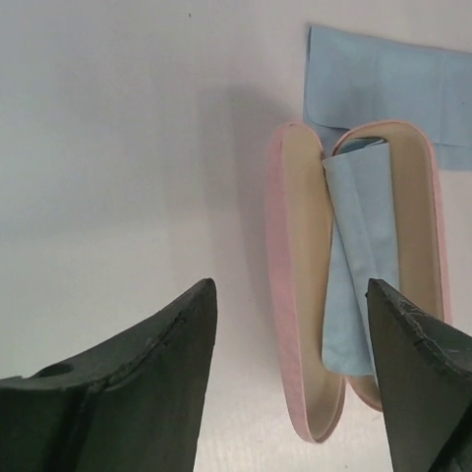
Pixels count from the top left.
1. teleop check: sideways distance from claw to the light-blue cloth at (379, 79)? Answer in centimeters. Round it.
5 centimeters right, roughly.
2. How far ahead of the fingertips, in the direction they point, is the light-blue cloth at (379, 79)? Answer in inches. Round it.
Approx. 6 inches.
